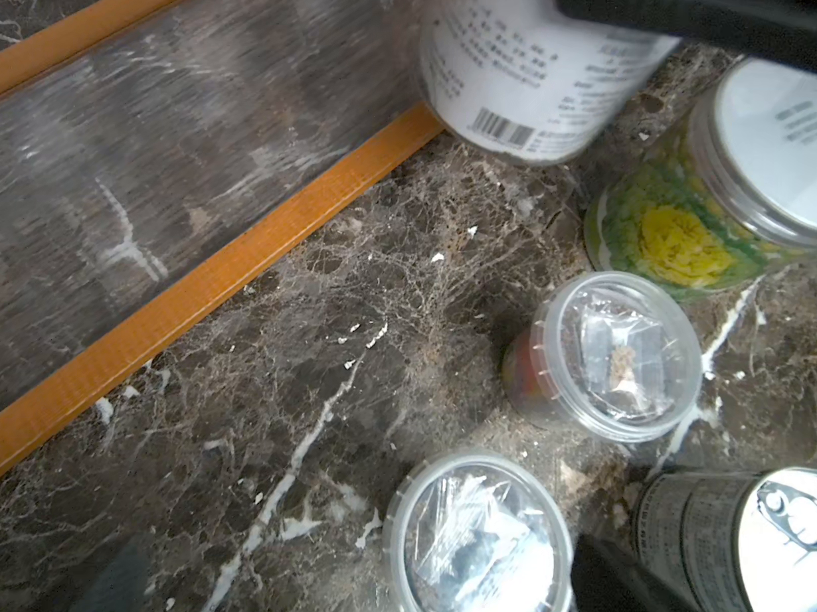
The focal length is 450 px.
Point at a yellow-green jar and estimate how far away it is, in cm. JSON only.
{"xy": [771, 176], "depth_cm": 18.2}
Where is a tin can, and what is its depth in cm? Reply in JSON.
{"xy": [780, 549], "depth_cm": 17.6}
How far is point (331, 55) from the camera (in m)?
0.30
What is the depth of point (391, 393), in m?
0.24
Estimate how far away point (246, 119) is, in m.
0.28
